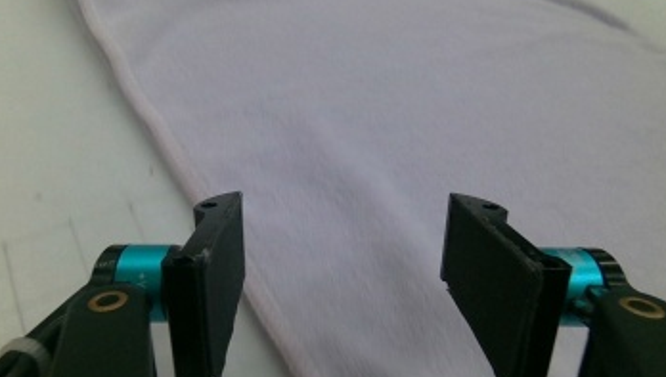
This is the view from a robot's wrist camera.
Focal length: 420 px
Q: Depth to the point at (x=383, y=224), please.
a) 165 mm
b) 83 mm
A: a)
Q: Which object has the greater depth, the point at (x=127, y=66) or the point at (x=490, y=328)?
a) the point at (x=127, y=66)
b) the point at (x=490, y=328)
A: a)
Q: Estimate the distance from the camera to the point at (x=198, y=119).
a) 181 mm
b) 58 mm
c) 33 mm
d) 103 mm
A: a)
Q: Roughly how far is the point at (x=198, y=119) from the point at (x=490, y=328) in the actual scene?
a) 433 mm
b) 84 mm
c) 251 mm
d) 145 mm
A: d)
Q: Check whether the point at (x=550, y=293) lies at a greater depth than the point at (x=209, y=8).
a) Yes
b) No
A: b)
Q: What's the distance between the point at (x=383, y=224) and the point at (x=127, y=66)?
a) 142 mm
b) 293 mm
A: a)
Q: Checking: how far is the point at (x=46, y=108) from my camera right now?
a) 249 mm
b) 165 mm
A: b)
